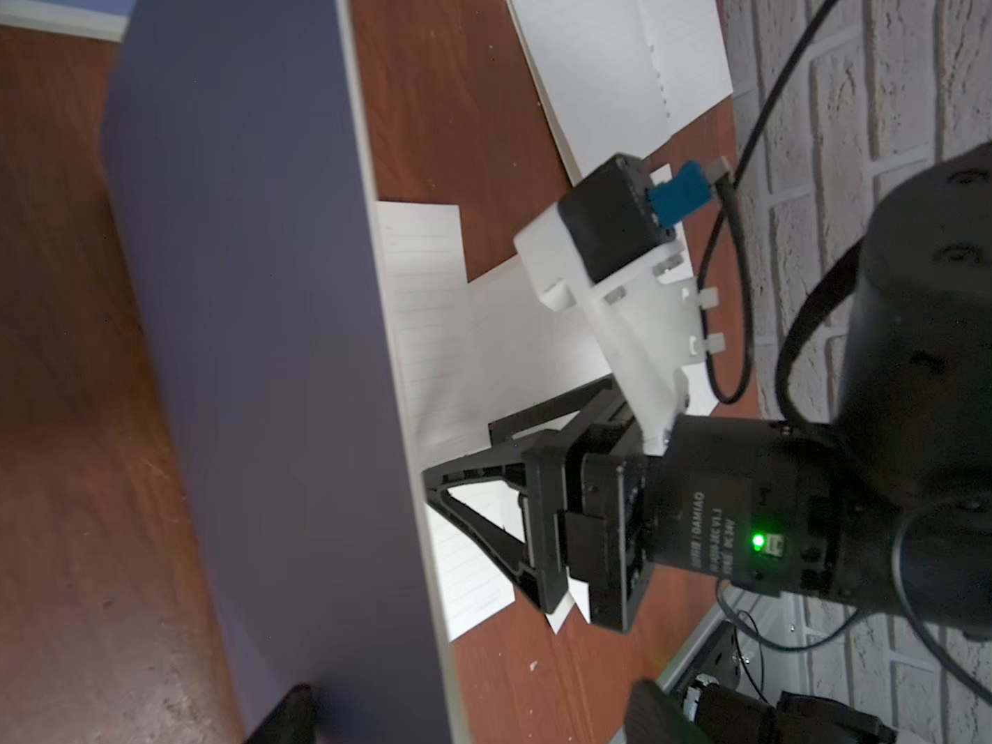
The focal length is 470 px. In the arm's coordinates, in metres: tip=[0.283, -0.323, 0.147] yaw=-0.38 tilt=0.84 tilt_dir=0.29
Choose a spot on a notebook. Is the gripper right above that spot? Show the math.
Notebook: pixel (629, 67)
Where the gripper would land: (273, 560)
Gap right in the picture ≈ 0.251 m
Gap up in the picture ≈ 0.303 m
Picture right, in the arm's axes = (cos(yaw), sin(yaw)) = (cos(-0.38), sin(-0.38)) = (0.929, -0.371)
Picture up, in the arm's axes = (-sin(yaw), cos(yaw)) = (0.371, 0.929)
Move = gap right × picture right + gap up × picture up = 0.251 × (0.929, -0.371) + 0.303 × (0.371, 0.929) = (0.346, 0.188) m
Target = tip + move = (0.283, -0.323) + (0.346, 0.188) = (0.629, -0.135) m
Distance to move = √(0.346² + 0.188²) = 0.394 m
Lined up (within 0.02 m)? 0.394 ≥ 0.02, so no
